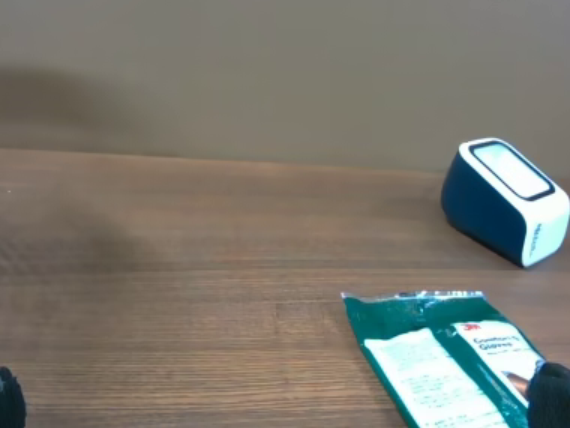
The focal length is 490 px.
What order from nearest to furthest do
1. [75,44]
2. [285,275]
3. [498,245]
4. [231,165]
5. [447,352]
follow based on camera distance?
[447,352], [285,275], [498,245], [75,44], [231,165]

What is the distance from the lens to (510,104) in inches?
25.37

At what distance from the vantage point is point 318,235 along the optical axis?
0.487 meters

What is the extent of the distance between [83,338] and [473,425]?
0.835 feet

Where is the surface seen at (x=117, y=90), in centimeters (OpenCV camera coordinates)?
(-19.5, -14.3, 56.5)

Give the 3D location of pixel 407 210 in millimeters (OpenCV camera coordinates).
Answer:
(139, -3, 558)

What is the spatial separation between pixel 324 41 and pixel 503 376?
0.408 metres

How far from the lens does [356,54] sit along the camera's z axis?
1.913 ft

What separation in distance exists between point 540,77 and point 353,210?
31.9 cm

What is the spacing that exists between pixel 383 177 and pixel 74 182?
14.60 inches

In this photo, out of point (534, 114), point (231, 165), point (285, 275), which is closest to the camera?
point (285, 275)

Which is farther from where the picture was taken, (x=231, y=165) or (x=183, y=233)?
(x=231, y=165)

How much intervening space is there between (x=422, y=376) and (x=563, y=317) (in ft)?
0.591

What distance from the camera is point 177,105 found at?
58.4 centimetres

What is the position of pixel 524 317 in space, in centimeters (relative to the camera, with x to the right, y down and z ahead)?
(20.1, 8.7, 41.0)

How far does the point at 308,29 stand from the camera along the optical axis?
1.842 ft

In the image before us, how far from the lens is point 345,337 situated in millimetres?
361

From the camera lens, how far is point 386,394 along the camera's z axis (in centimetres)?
31.8

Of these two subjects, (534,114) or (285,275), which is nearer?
(285,275)

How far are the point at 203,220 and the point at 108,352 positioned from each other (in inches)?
7.50

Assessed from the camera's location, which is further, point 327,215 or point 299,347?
point 327,215

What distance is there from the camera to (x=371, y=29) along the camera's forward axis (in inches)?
22.46

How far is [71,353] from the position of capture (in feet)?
1.028
